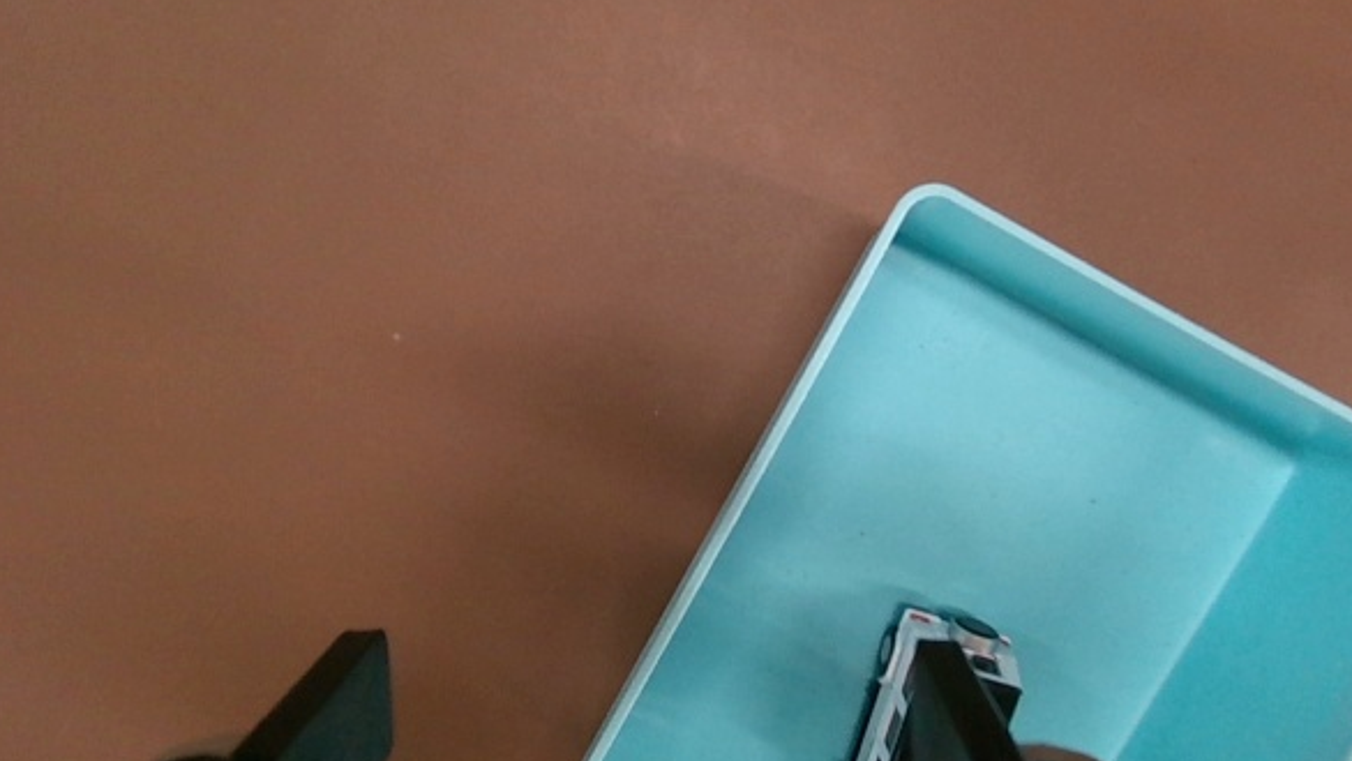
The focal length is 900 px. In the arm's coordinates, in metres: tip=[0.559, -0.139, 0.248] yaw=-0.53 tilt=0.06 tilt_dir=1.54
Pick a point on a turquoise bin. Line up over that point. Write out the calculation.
Turquoise bin: pixel (1207, 552)
Where the gripper would land: (705, 430)
Error right in the picture: about 0.229 m
Error up in the picture: about -0.059 m
Picture right, in the arm's axes = (cos(yaw), sin(yaw)) = (cos(-0.53), sin(-0.53)) = (0.863, -0.506)
Picture up, in the arm's axes = (-sin(yaw), cos(yaw)) = (0.506, 0.863)
Move = error right * picture right + error up * picture up = 0.229 * (0.863, -0.506) + (-0.059) * (0.506, 0.863) = (0.168, -0.167) m
Target = tip + move = (0.559, -0.139) + (0.168, -0.167) = (0.727, -0.306) m
Length of the move = sqrt(0.168^2 + (-0.167)^2) = 0.237 m
Lined up to begin with (within 0.02 m)? 0.237 >= 0.02, so no
